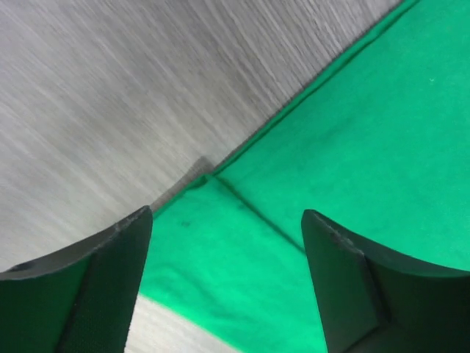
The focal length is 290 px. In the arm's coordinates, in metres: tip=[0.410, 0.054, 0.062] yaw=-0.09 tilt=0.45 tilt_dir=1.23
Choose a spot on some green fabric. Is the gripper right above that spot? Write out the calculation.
Green fabric: pixel (368, 150)
Where the gripper would land: (221, 175)
Error right in the picture ≈ 0.100 m
Error up in the picture ≈ 0.015 m
Picture right, in the arm's axes = (cos(yaw), sin(yaw)) = (cos(-0.09), sin(-0.09)) = (0.996, -0.090)
Picture up, in the arm's axes = (-sin(yaw), cos(yaw)) = (0.090, 0.996)
Move = error right · picture right + error up · picture up = 0.100 · (0.996, -0.090) + 0.015 · (0.090, 0.996) = (0.101, 0.006) m
New position = tip + move = (0.410, 0.054) + (0.101, 0.006) = (0.511, 0.060) m
Distance to move = √(0.101² + 0.006²) = 0.101 m
Lined up (within 0.02 m)? 0.101 ≥ 0.02, so no
